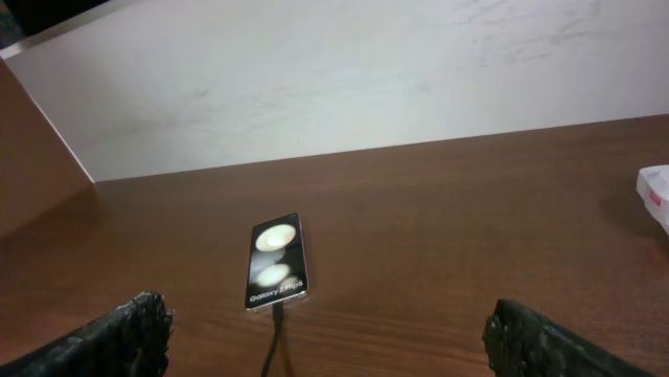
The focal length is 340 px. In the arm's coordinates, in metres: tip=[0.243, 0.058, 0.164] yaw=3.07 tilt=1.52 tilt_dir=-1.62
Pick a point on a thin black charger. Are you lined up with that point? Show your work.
Thin black charger: at (277, 327)
Where the gripper would land if lowered vertically: below the image
Gap right in the image ≈ -0.107 m
Gap up in the image ≈ 0.161 m
Image right, in the arm's axes = (cos(yaw), sin(yaw)) = (cos(3.07), sin(3.07)) = (-0.997, 0.072)
Image up, in the arm's axes = (-sin(yaw), cos(yaw)) = (-0.072, -0.997)
Move = gap right * image right + gap up * image up = -0.107 * (-0.997, 0.072) + 0.161 * (-0.072, -0.997) = (0.095, -0.168) m
Goal = tip + move = (0.243, 0.058) + (0.095, -0.168) = (0.338, -0.110) m
Distance to move = sqrt(0.095^2 + (-0.168)^2) = 0.193 m
Lined up (within 0.02 m)? 0.193 >= 0.02, so no
